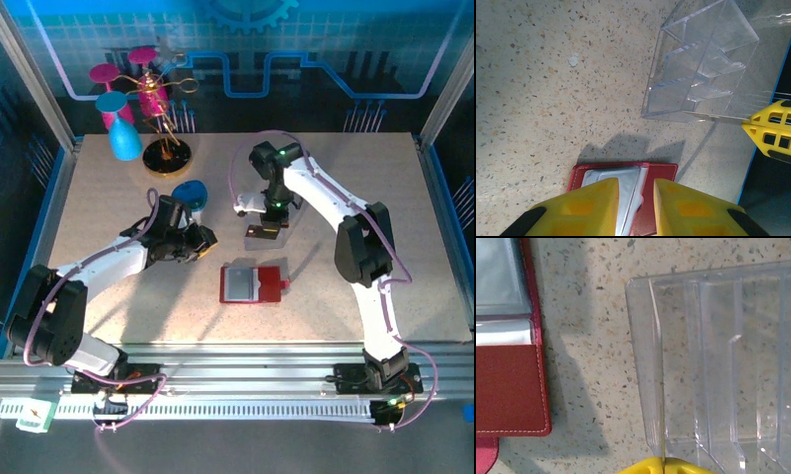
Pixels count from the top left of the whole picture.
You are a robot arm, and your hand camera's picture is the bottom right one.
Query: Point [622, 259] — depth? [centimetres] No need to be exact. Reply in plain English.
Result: The depth of point [622, 259] is 16 cm.
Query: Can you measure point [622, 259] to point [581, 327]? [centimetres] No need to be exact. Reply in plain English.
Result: The distance separating point [622, 259] and point [581, 327] is roughly 5 cm.
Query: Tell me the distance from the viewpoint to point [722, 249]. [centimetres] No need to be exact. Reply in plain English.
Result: Point [722, 249] sits 15 cm from the camera.
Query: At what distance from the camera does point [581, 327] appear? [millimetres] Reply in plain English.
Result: The distance from the camera to point [581, 327] is 169 mm.
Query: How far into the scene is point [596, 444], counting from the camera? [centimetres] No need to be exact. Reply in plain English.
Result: Point [596, 444] sits 19 cm from the camera.
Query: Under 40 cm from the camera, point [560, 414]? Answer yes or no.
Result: yes
